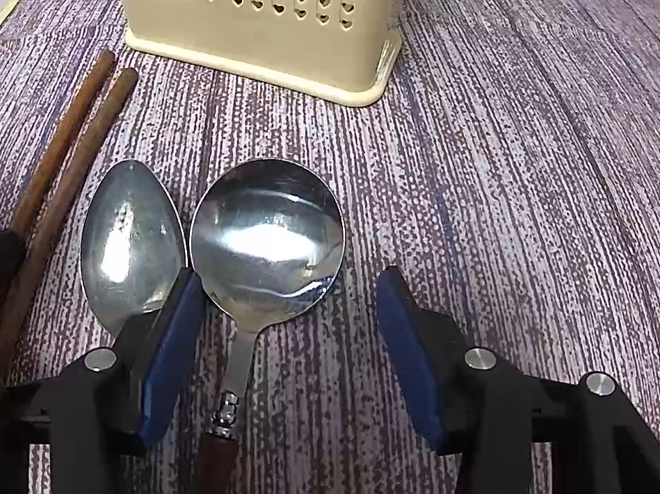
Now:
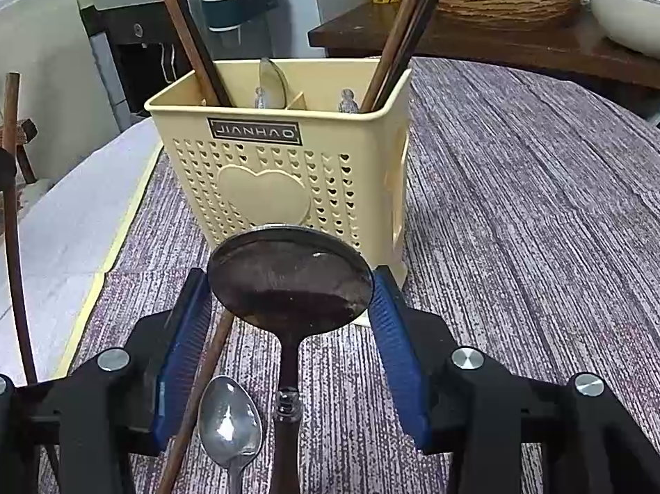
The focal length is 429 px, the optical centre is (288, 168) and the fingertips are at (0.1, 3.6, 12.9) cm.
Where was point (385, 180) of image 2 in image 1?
out of view
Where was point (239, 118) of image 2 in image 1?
out of view
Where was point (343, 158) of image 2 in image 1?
out of view
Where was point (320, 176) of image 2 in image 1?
out of view
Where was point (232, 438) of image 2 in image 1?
[134, 275]
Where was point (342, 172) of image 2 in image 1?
out of view
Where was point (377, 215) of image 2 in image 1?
out of view
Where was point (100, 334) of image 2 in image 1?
out of view
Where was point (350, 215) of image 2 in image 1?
out of view
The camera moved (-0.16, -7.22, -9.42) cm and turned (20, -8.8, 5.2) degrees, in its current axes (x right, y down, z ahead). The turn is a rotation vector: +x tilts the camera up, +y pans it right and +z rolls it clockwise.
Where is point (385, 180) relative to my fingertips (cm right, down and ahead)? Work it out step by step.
Match in image 1: out of view, so can't triangulate
Estimated depth: about 20.3 cm
Right of the camera = (x - centre x) * depth / focal length = (385 - 288) * 20.3 / 429 = 4.6 cm
Down from the camera = (y - centre y) * depth / focal length = (180 - 168) * 20.3 / 429 = 0.6 cm
From the fingertips = (right, down, depth) - fingertips = (4.6, 0.6, 20.3) - (0.1, 3.6, 12.9) = (4.5, -3.0, 7.4) cm
Is that point where the fingertips would close? no
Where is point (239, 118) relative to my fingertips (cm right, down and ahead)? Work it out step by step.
Match in image 1: out of view, so can't triangulate
Estimated depth: about 20.8 cm
Right of the camera = (x - centre x) * depth / focal length = (239 - 288) * 20.8 / 429 = -2.4 cm
Down from the camera = (y - centre y) * depth / focal length = (118 - 168) * 20.8 / 429 = -2.4 cm
From the fingertips = (right, down, depth) - fingertips = (-2.4, -2.4, 20.8) - (0.1, 3.6, 12.9) = (-2.5, -6.0, 7.9) cm
Is that point where the fingertips would close? no
